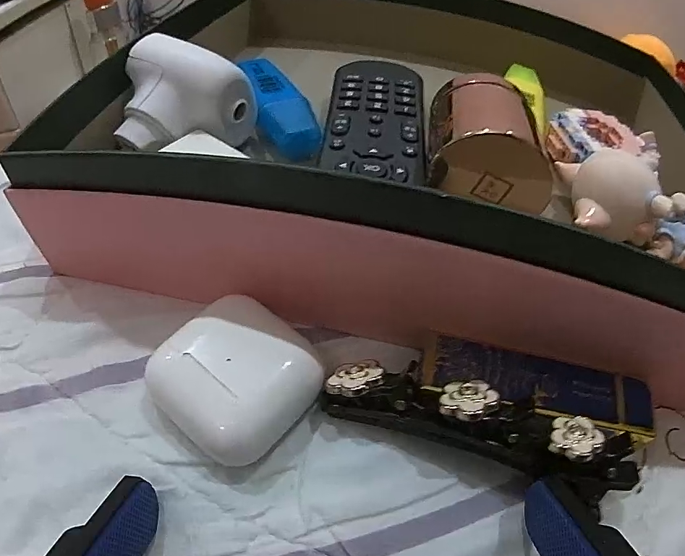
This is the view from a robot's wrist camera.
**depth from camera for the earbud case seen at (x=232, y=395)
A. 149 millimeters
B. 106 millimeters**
B.

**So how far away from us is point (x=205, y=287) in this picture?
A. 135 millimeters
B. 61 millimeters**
A.

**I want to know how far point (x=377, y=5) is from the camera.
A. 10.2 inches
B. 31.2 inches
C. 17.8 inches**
A.

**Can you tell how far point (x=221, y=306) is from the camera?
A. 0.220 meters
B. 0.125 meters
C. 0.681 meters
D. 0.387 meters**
B.

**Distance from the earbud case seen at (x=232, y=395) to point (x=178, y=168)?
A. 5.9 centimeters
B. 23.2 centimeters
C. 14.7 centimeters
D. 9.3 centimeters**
A.

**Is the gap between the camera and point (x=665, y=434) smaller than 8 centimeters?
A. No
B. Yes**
A.

